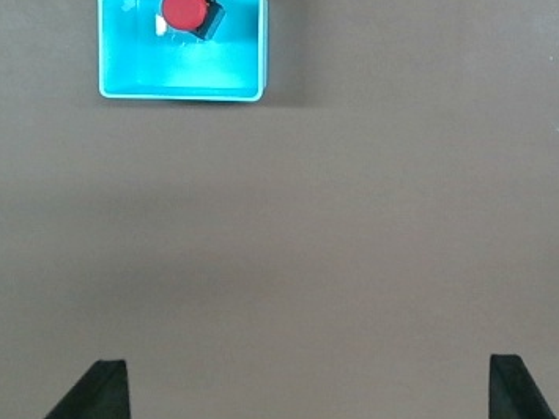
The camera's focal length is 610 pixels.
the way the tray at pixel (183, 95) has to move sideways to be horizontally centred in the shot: right.
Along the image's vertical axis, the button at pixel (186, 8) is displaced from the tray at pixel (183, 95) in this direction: up.
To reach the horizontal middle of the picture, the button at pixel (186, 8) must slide right.
